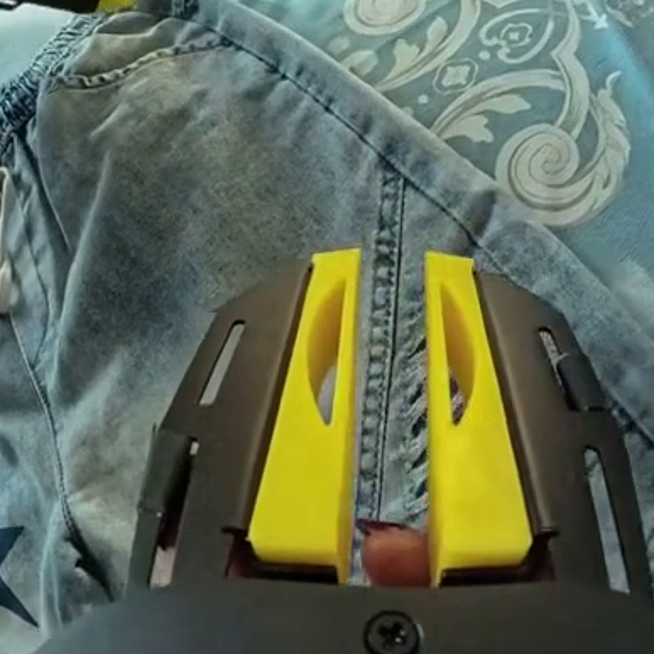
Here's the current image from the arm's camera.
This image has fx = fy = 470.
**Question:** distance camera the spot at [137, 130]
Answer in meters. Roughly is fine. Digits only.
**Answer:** 0.27

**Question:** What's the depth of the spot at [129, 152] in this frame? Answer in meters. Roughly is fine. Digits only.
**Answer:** 0.27

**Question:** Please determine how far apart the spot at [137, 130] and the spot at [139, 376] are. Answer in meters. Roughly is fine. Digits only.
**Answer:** 0.15

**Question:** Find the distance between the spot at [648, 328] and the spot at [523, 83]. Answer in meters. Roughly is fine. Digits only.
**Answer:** 0.16

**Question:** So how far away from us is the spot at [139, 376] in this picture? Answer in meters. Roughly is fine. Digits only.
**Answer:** 0.26

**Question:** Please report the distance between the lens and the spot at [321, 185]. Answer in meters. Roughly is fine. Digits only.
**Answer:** 0.25

